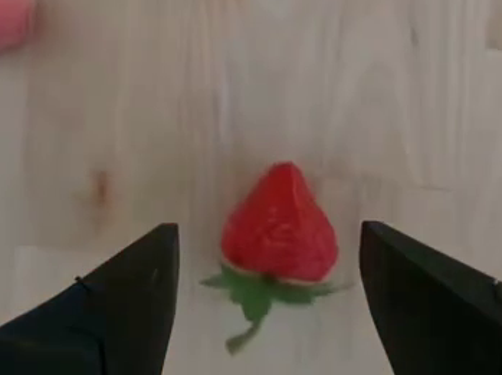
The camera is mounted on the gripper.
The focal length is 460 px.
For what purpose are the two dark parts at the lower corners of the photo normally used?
They are gripper fingers, which are normally used for grasping and holding objects.

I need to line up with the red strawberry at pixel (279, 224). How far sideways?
right: 0.004 m

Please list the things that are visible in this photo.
Strawberry, two gripper fingers, wooden surface, pinkish-red object at the edge

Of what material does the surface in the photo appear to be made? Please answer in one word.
Wood

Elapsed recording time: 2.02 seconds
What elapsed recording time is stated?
The stated elapsed recording time is 2.02 seconds.

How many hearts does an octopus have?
Three hearts

